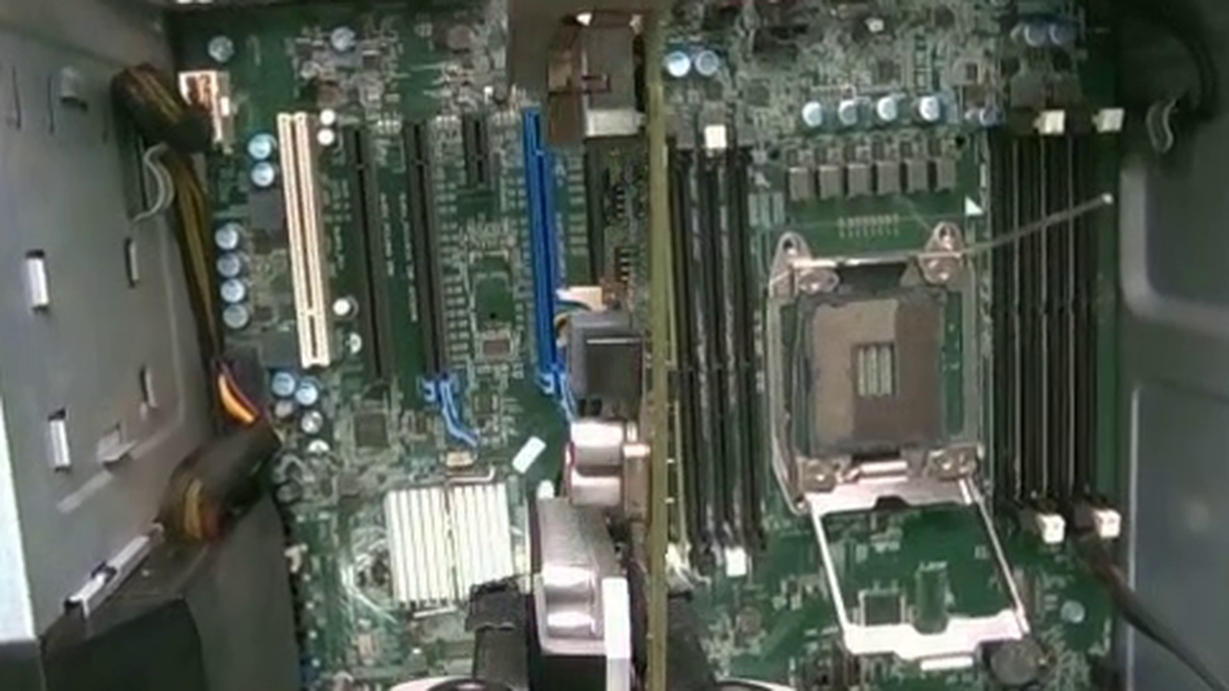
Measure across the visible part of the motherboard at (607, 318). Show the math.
Physical size ≈ 31.9 cm
Edge pixels: (227, 329), (1116, 305)
Size in pixels = √((1116 - 227)² + (329 - 305)²) = 889 px
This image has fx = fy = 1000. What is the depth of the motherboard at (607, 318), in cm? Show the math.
Distance from the camera = focal length · physical size / size in pixels = 1000 · 31.9 / 889 = 35.9 cm
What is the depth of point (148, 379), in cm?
30.0
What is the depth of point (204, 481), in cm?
28.9
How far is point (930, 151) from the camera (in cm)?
35.1
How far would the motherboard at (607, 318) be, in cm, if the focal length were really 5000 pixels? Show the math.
Distance from the camera = focal length · physical size / size in pixels = 5000 · 31.9 / 889 = 179.4 cm
